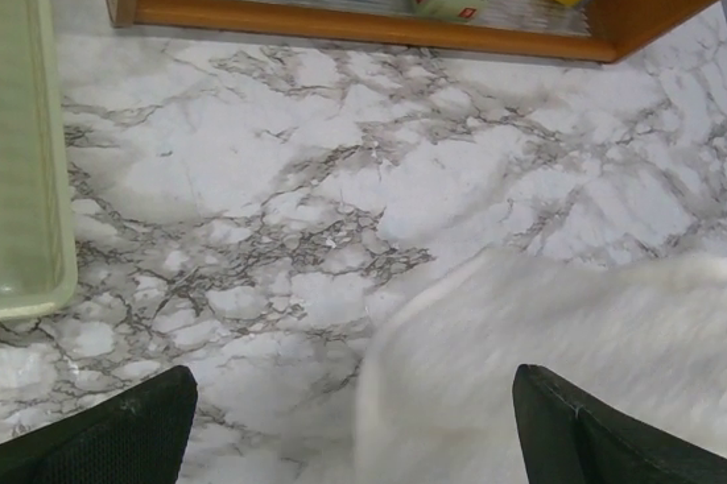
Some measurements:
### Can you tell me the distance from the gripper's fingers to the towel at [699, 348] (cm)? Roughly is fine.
16 cm

